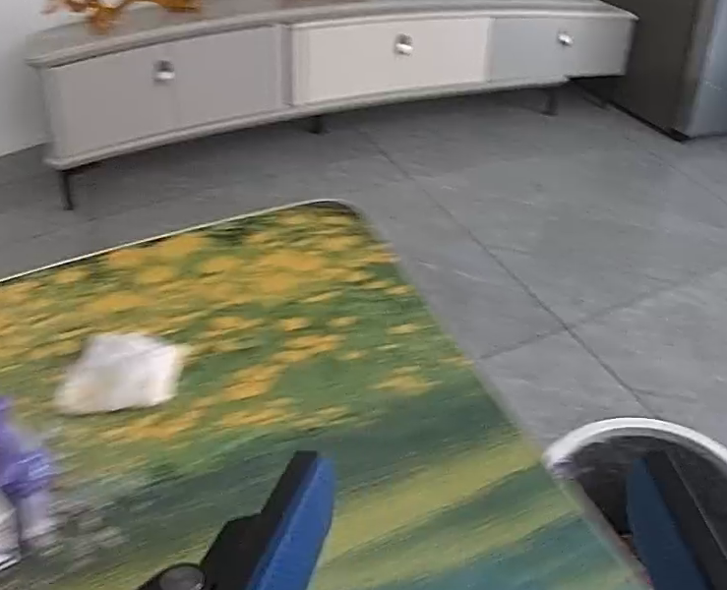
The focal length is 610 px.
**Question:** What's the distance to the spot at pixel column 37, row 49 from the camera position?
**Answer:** 1.22 m.

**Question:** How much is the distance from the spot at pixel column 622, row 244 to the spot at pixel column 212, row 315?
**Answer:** 1.15 m.

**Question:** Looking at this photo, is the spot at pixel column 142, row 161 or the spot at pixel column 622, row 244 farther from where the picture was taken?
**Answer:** The spot at pixel column 142, row 161.

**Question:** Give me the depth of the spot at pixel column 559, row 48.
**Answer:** 1.74 m.

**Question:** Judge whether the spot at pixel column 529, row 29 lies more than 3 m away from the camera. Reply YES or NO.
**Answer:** NO.

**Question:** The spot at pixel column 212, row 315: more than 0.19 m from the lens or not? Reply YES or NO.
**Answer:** YES.

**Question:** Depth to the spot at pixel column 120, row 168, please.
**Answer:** 1.60 m.

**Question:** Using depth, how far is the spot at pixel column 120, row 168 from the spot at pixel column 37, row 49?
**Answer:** 0.45 m.

